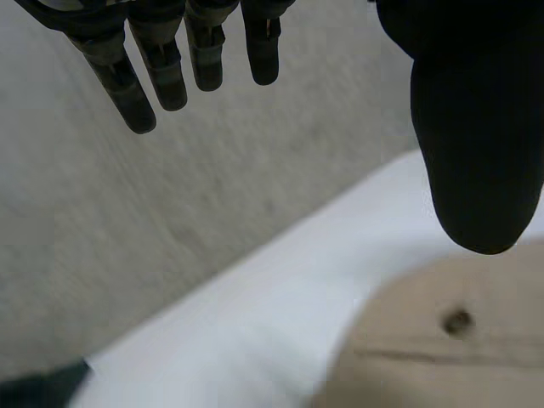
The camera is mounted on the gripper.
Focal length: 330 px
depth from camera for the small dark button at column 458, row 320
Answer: The small dark button at column 458, row 320 sits about 0.274 metres away.
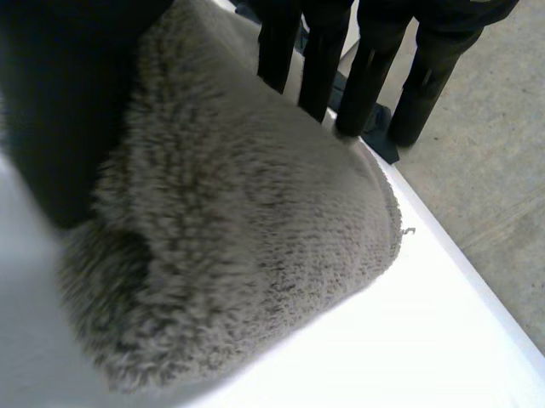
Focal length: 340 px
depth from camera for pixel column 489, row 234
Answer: Pixel column 489, row 234 sits about 0.599 metres away.
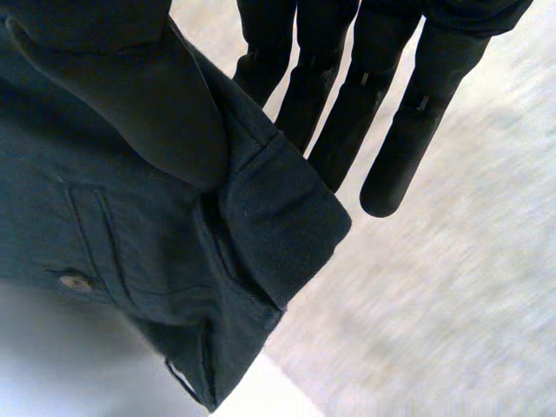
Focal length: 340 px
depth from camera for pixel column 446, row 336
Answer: Pixel column 446, row 336 sits about 0.529 metres away.
